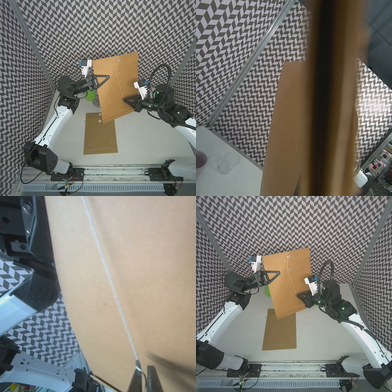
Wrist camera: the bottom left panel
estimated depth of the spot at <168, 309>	59 mm
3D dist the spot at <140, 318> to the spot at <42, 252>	130 mm
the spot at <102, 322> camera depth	123 mm
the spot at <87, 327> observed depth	154 mm
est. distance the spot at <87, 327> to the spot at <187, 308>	121 mm
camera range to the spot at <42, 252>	159 mm
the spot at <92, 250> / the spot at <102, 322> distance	64 mm
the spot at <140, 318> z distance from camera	80 mm
